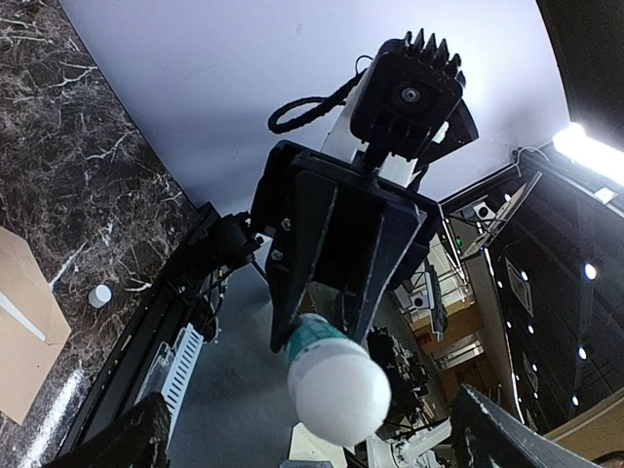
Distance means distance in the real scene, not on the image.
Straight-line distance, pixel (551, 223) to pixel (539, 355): 8.3 feet.
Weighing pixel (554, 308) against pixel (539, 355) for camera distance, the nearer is pixel (554, 308).
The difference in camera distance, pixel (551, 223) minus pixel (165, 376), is 9.0 feet.
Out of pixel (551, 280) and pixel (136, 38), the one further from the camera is pixel (551, 280).
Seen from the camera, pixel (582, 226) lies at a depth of 8.3 feet.
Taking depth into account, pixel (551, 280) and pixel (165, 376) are 15.4 feet apart.
